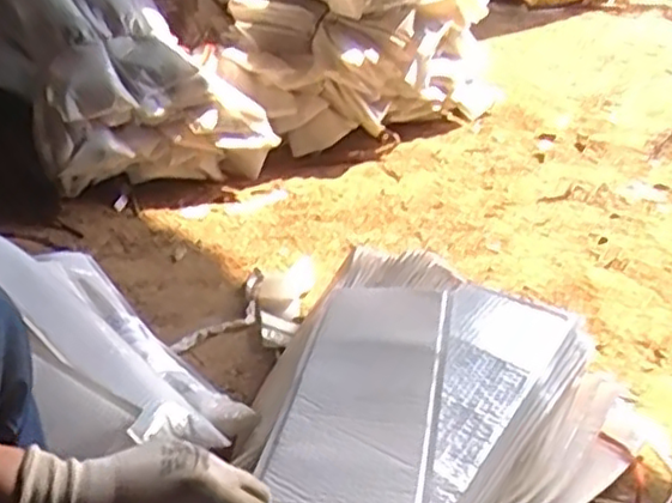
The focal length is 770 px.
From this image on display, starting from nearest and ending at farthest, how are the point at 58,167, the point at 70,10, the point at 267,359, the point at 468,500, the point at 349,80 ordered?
1. the point at 468,500
2. the point at 267,359
3. the point at 58,167
4. the point at 70,10
5. the point at 349,80

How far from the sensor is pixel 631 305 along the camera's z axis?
149.0 cm

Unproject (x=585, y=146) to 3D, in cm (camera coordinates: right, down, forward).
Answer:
(69.6, -29.3, 219.6)

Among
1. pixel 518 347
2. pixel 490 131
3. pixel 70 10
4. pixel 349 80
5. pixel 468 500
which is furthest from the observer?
pixel 490 131

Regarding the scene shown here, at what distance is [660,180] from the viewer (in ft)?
6.47

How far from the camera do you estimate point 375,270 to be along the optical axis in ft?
4.12

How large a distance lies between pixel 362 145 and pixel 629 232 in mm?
713

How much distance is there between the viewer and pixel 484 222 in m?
1.77

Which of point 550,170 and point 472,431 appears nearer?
point 472,431

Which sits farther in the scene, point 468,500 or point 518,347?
point 518,347

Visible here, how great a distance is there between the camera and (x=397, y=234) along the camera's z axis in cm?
166.7

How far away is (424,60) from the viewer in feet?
7.23

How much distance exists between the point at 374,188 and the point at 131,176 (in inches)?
22.88

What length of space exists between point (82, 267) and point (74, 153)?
0.27 meters

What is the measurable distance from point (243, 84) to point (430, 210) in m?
0.57

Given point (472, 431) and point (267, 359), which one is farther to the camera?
point (267, 359)

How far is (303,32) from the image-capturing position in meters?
2.02

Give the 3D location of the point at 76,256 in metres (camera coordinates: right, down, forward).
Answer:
(-0.496, 0.010, 1.458)

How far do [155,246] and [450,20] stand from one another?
1078 millimetres

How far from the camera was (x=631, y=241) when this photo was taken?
1702 millimetres

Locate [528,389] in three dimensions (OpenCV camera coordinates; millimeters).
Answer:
(230, 165, 932)

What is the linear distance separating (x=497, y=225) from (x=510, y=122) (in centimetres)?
67.6

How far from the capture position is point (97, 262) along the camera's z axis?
1.49 metres
